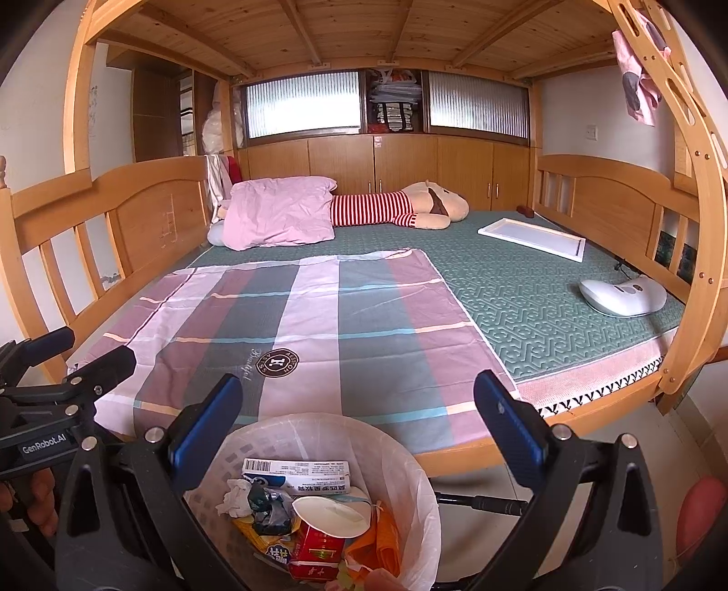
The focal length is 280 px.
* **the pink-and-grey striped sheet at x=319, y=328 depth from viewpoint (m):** 0.600
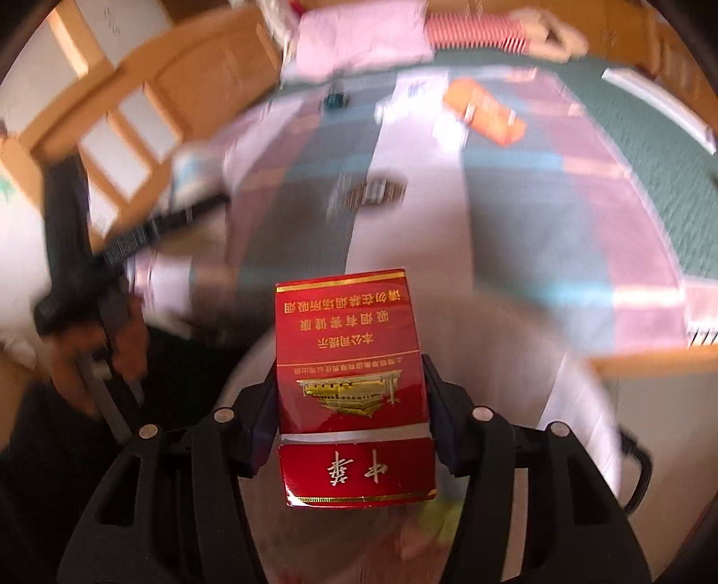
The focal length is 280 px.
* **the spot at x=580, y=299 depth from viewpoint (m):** 0.200
